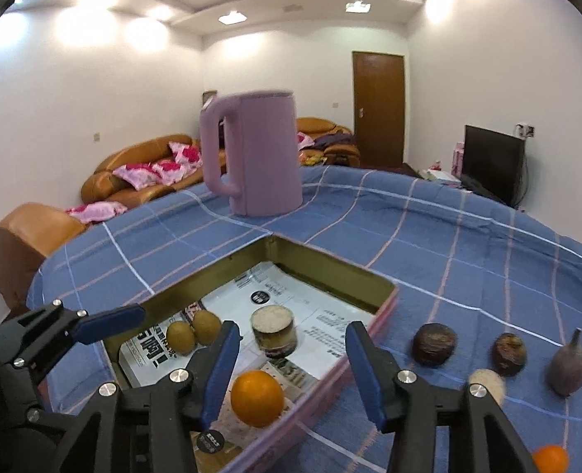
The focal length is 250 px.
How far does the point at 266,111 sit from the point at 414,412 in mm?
404

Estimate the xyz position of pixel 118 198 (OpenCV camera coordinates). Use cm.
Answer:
(-146.0, -35.9, 178.1)

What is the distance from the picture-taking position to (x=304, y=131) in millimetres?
3688

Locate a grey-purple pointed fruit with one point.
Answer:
(569,367)

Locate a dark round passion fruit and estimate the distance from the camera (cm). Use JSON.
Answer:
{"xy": [435, 344], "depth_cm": 15.6}

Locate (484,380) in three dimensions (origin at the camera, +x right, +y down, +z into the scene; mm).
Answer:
(130, 92, 111)

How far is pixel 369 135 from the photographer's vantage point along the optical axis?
396.4 cm

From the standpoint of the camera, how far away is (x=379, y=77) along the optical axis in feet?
11.349

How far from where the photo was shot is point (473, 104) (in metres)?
1.616

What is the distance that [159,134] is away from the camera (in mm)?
3021

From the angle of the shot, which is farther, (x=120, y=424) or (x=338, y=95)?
(x=338, y=95)

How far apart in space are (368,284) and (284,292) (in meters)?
0.087

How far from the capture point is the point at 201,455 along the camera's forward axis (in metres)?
0.106

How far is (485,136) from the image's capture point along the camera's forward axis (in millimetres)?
1289

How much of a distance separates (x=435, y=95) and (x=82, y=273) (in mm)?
3531

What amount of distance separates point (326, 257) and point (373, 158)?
437.5 centimetres

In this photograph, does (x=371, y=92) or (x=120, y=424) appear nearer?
(x=120, y=424)

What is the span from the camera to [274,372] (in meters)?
0.169
